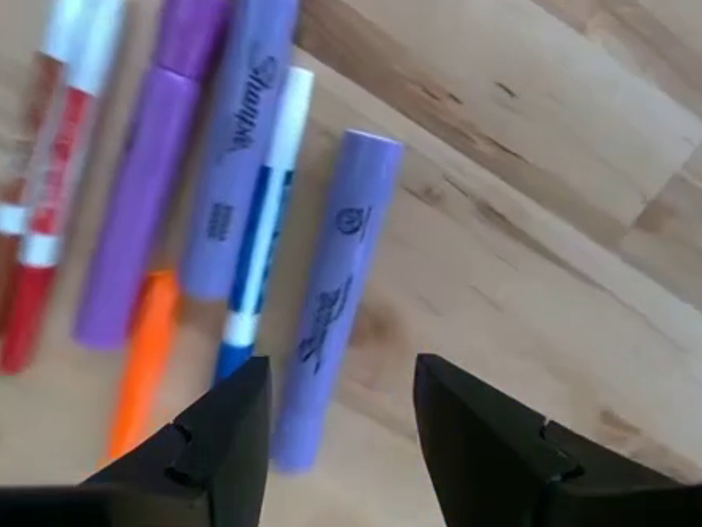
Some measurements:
Would the centre of the photo get closer to the orange marker @ 159,295 if the orange marker @ 159,295 were nudged slightly rightward? Yes.
Which side of the gripper, from the camera's view, would an incorrect description put the orange marker @ 159,295 on, left or right? Right.
